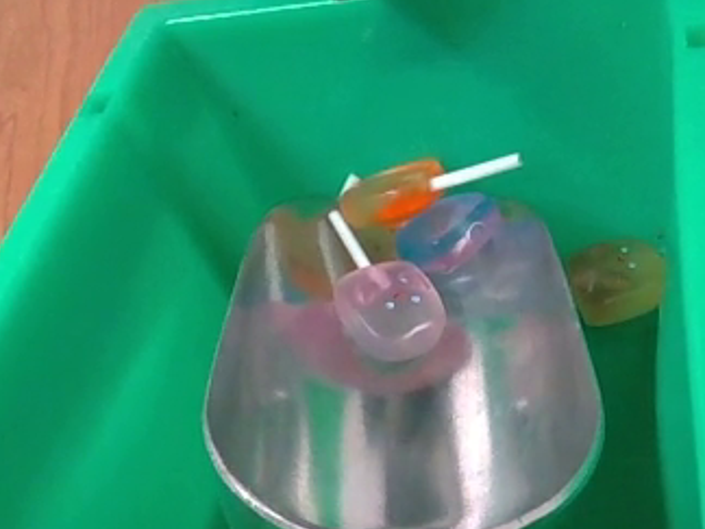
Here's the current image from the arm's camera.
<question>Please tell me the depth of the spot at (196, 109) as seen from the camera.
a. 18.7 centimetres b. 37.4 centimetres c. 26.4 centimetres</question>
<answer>a</answer>
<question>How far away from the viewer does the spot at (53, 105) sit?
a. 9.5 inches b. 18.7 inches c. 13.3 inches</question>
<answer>c</answer>
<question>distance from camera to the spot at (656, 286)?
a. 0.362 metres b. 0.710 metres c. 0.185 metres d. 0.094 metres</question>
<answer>c</answer>
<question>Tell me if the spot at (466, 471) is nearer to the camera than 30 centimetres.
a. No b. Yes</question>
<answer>b</answer>
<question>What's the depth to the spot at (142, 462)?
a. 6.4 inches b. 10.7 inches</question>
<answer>a</answer>
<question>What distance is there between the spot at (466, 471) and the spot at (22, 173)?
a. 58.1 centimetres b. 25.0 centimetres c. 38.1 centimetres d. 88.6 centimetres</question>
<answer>b</answer>
